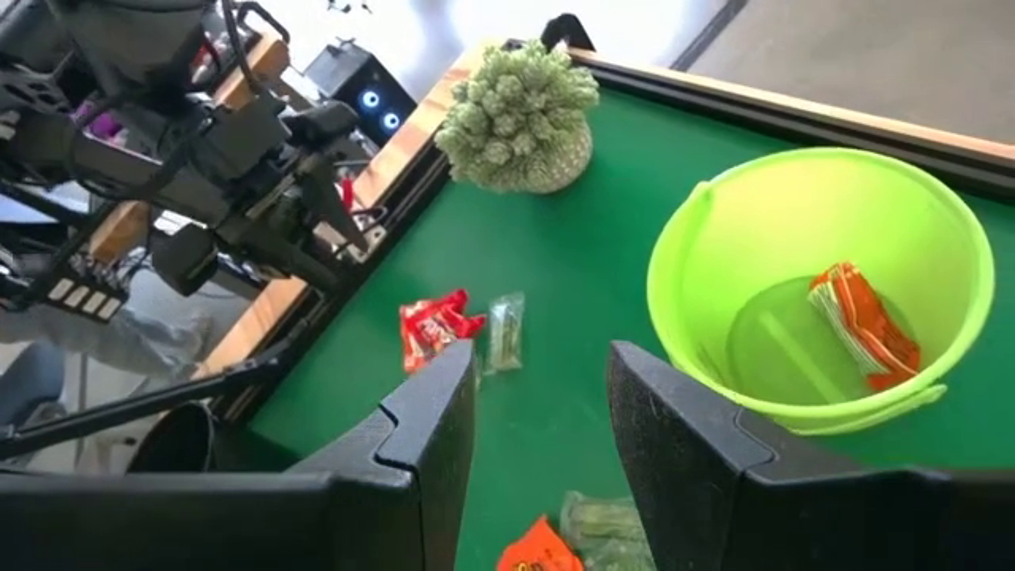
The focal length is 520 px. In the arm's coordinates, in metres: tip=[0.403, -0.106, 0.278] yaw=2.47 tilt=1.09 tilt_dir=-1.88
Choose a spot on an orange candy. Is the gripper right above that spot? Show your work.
Orange candy: pixel (858, 324)
Going straight down, the gripper lands at: (788, 544)
Offset right in the picture: about 0.076 m
Offset up in the picture: about 0.110 m
Picture right, in the arm's axes = (cos(yaw), sin(yaw)) = (cos(2.47), sin(2.47)) = (-0.783, 0.622)
Picture up, in the arm's axes = (-sin(yaw), cos(yaw)) = (-0.622, -0.783)
Move = offset right * picture right + offset up * picture up = 0.076 * (-0.783, 0.622) + 0.110 * (-0.622, -0.783) = (-0.128, -0.039) m
New position = tip + move = (0.403, -0.106) + (-0.128, -0.039) = (0.275, -0.145) m
Distance to move = sqrt((-0.128)^2 + (-0.039)^2) = 0.134 m
Lined up (within 0.02 m)? 0.134 >= 0.02, so no
